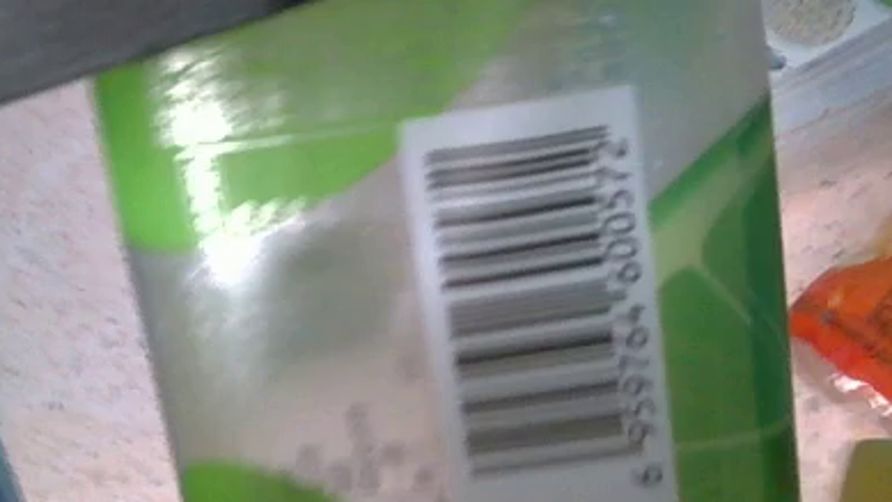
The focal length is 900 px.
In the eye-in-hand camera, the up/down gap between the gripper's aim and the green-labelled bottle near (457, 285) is 1.3 in up.
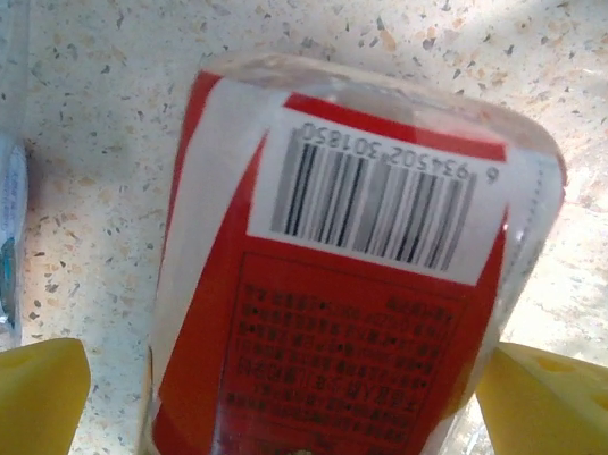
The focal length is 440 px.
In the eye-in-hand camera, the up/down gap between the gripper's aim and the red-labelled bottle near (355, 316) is 1.1 in up.
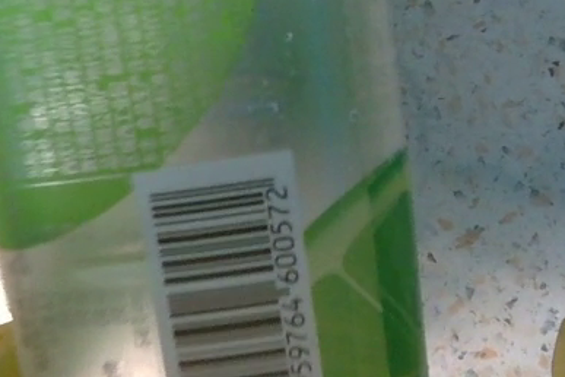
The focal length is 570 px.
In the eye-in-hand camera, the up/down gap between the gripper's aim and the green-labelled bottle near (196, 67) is 2.1 in up.
